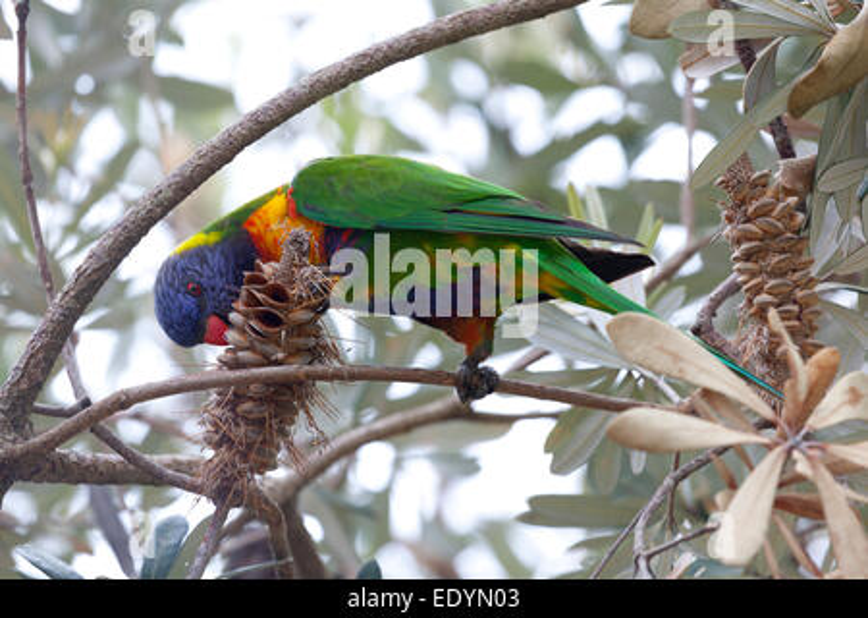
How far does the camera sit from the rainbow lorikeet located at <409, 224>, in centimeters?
64.9cm
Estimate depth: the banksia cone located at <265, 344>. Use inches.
22.3in
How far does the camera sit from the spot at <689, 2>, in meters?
0.502m
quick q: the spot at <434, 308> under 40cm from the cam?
No
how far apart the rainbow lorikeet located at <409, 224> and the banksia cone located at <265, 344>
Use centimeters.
11.5cm
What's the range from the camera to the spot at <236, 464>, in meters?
0.556m
